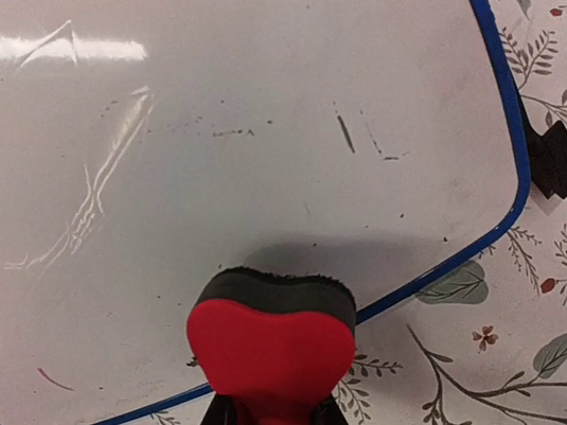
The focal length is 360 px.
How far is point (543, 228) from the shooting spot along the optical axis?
135 millimetres

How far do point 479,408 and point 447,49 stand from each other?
0.459ft

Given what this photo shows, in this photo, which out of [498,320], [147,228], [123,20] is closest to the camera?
[123,20]

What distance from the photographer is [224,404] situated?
0.08 metres

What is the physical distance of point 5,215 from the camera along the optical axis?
86mm

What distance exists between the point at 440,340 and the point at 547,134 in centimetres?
9.5

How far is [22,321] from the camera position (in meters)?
0.11

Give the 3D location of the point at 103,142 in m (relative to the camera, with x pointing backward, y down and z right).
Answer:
(-0.082, -0.018, -0.045)

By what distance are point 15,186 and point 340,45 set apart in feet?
0.31

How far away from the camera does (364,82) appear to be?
0.09 meters

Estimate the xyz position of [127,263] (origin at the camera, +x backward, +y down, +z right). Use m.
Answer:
(-0.100, 0.015, -0.046)

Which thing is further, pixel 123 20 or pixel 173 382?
pixel 173 382

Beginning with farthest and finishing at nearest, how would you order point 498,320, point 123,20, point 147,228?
point 498,320
point 147,228
point 123,20

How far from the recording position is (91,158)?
0.08m

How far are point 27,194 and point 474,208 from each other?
0.459ft

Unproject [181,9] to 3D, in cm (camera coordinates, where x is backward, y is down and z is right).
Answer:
(-7.0, -4.6, -2.3)

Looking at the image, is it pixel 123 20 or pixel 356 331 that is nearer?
pixel 123 20

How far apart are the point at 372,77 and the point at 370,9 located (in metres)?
0.02

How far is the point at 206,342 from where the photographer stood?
0.251ft

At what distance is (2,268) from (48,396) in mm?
79

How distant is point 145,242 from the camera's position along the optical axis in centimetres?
9.8

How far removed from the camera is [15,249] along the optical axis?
0.302ft

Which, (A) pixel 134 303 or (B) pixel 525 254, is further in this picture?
(B) pixel 525 254
